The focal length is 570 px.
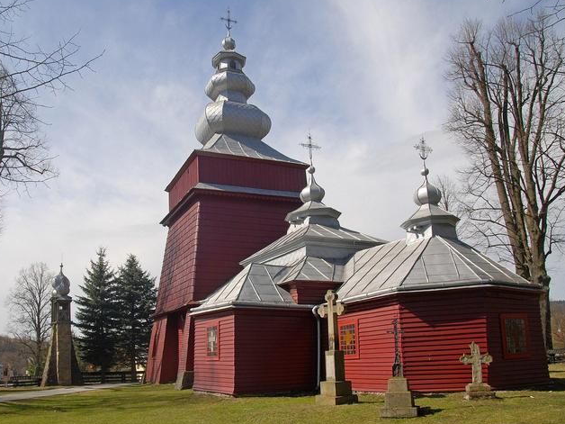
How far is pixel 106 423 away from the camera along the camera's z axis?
13257 mm

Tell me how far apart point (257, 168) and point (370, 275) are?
10.6 m

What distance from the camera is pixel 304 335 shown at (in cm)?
1781

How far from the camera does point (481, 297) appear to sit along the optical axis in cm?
1425

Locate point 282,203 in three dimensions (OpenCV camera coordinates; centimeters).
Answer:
(2, -37, 2603)

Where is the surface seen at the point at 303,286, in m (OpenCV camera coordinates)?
(0.68, 2.39, 18.12)

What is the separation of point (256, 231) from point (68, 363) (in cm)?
1424

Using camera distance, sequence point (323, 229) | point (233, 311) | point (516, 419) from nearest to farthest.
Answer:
point (516, 419), point (233, 311), point (323, 229)

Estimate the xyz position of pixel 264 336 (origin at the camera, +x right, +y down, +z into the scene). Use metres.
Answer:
(-0.53, 3.76, 17.16)

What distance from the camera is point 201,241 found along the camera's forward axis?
77.1 ft

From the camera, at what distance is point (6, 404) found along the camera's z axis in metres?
19.1

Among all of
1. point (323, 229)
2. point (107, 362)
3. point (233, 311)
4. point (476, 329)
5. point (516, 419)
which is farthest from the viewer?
point (107, 362)

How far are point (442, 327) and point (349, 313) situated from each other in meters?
3.16

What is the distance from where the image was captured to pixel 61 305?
105ft

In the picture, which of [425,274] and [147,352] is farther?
[147,352]

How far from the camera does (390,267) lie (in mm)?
16544

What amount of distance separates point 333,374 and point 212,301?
6568mm

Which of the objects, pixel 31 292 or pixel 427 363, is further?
pixel 31 292

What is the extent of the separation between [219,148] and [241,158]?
1.37 metres

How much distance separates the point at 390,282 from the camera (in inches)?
603

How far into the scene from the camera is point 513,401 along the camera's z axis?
1161 centimetres

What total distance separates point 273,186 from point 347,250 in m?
6.71

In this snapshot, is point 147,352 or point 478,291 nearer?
point 478,291
